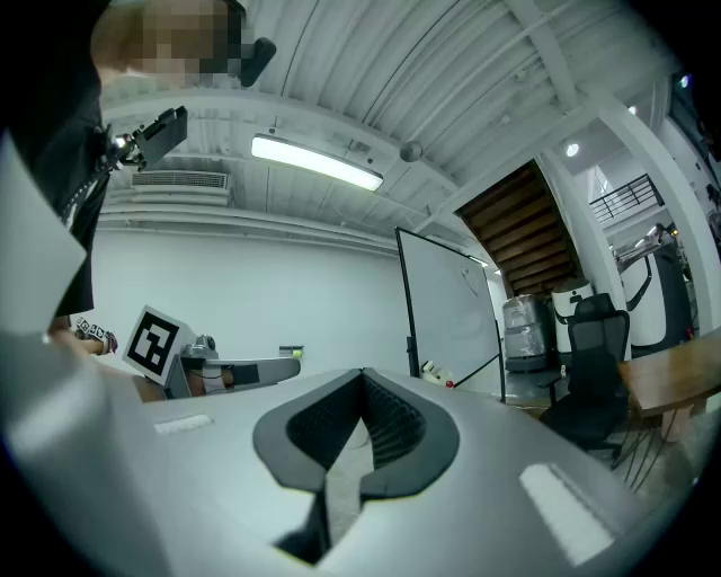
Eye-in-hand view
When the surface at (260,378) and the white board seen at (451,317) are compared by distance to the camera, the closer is the surface at (260,378).
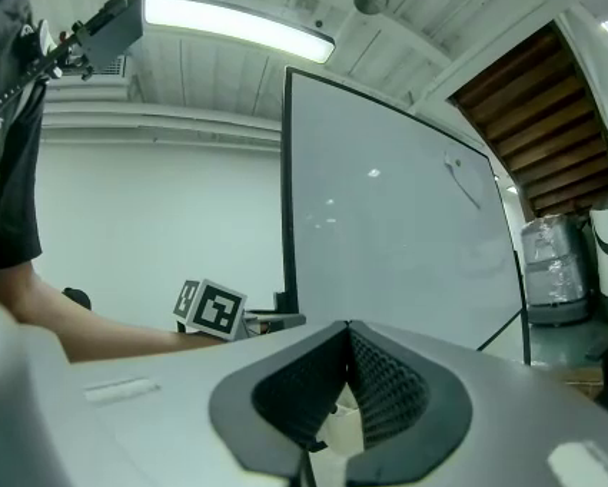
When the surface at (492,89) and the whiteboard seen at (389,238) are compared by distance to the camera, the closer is the whiteboard seen at (389,238).
